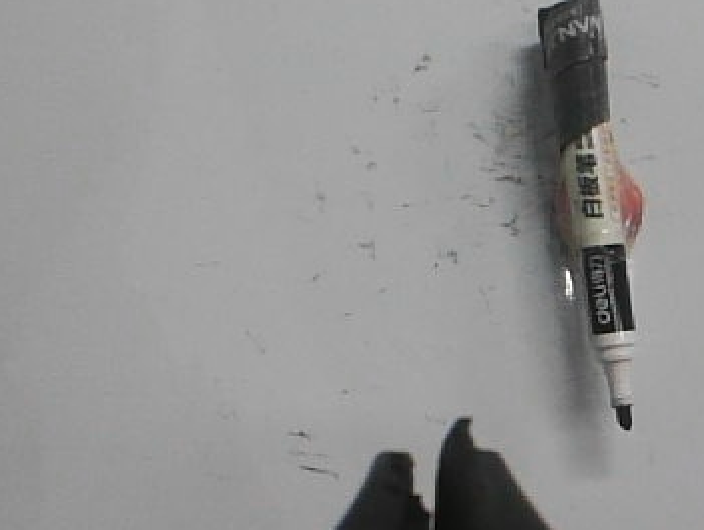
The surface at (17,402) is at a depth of 35.6 cm.
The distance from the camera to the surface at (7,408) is 35.7 cm.
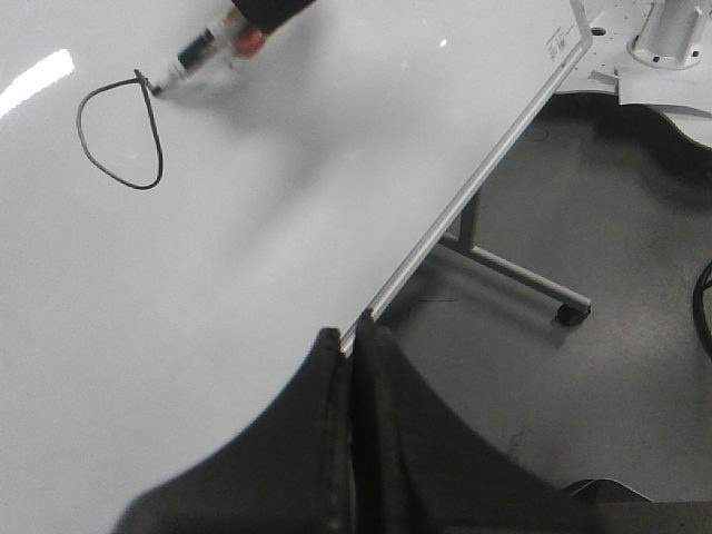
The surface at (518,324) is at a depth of 128.7 cm.
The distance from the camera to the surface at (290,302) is 43.8 cm.
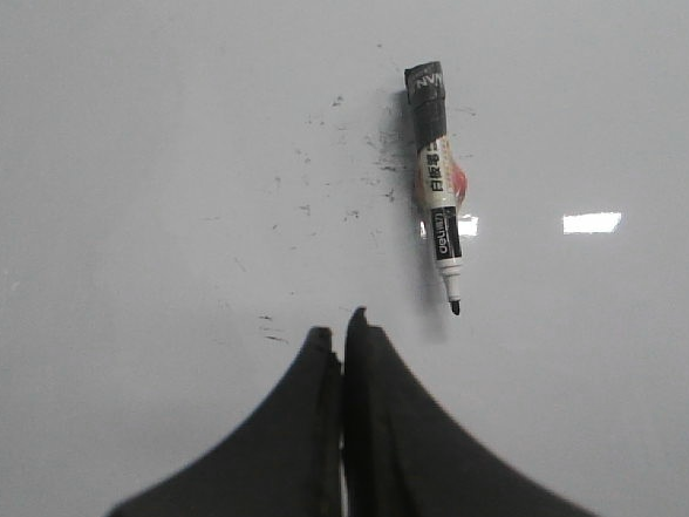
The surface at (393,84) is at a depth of 33.8 cm.
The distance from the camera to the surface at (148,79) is 34.7 cm.
